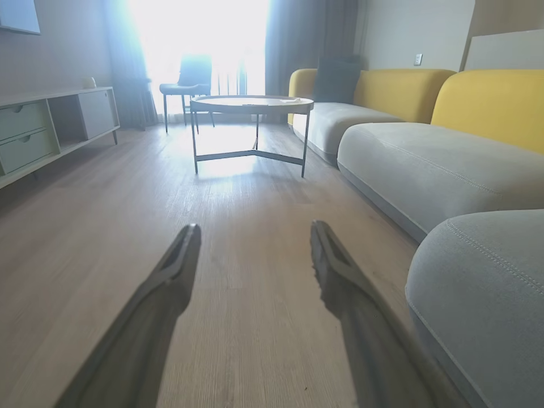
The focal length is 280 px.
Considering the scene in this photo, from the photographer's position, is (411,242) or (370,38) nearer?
(411,242)

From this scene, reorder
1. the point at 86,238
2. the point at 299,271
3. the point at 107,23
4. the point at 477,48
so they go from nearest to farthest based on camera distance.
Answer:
1. the point at 299,271
2. the point at 86,238
3. the point at 477,48
4. the point at 107,23

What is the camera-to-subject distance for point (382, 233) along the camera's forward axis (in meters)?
1.190

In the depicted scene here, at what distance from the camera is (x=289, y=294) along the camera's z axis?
0.872 m

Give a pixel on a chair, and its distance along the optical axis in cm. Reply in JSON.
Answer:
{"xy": [187, 80], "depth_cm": 265.0}

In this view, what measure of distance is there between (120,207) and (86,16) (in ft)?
7.843

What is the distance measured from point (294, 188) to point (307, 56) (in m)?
2.430

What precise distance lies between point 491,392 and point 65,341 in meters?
0.927

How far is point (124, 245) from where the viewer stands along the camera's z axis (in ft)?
3.494

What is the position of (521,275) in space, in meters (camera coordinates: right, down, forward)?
(0.404, 0.116, 0.451)

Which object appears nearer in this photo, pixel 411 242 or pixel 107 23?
pixel 411 242

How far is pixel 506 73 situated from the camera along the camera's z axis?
1.291 meters

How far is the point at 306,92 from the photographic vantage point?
2693 mm

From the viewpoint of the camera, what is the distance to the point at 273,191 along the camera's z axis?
5.142 ft

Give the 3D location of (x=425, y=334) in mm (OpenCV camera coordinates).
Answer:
(351, 299, 645)

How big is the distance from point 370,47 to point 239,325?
3.292 meters

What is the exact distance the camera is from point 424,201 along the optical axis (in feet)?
3.213

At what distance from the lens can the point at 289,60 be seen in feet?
10.826
